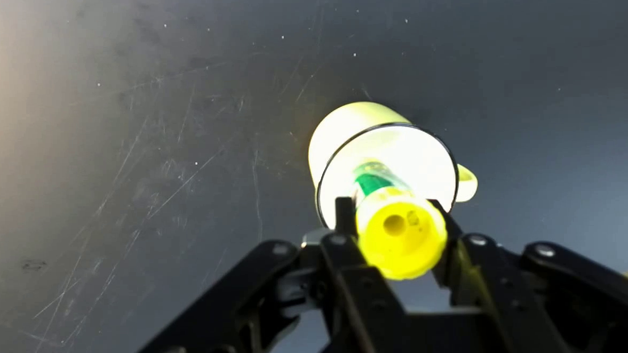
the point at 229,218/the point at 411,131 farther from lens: the point at 229,218
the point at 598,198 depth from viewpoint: 39 cm
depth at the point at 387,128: 23 cm
